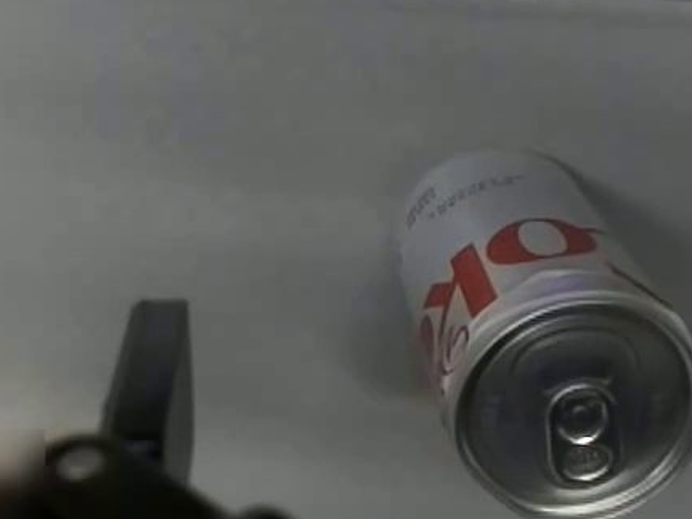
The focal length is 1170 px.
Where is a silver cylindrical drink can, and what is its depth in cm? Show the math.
Position in the image: (556, 344)
Opposite edges: (428, 378), (651, 289)
Size in pixels = sqrt((651 - 428)**2 + (378 - 289)**2) = 240 px
Physical size ~ 5.1 cm
Distance = focal length * physical size / size in pixels = 1170 * 5.1 / 240 = 24.9 cm
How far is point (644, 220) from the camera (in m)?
0.347
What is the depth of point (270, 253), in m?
0.348
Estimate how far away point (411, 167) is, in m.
0.340
